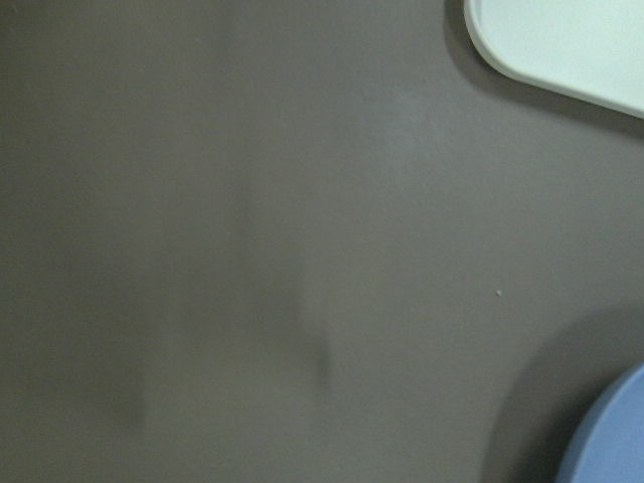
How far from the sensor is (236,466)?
18.8 centimetres

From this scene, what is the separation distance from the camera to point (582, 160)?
260 millimetres

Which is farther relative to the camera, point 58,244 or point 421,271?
point 421,271

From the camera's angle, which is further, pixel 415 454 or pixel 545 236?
pixel 545 236

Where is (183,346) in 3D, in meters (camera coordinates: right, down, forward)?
(-0.056, 0.041, 0.187)

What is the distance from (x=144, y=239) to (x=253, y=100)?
0.250ft

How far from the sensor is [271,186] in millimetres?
206

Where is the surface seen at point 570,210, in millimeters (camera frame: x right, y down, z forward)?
(134, -18, 254)

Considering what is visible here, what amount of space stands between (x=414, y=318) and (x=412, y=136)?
0.290ft

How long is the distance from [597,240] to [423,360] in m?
0.124

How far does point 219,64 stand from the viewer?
0.669 ft

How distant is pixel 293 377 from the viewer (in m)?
0.199

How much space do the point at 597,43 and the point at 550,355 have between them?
18.0 cm

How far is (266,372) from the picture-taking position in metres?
0.196

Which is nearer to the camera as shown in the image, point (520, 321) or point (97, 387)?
point (97, 387)

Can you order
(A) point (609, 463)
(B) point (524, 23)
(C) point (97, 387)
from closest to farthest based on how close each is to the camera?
(C) point (97, 387), (A) point (609, 463), (B) point (524, 23)

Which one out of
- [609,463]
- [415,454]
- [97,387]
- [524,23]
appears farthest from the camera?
[524,23]

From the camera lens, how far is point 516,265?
23.9cm

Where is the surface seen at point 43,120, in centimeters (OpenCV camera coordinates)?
(-10.8, -4.8, 18.1)

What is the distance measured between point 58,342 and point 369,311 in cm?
12.6

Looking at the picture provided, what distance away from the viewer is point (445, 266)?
22.7 centimetres

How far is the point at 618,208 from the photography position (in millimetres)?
264

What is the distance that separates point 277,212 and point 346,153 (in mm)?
44
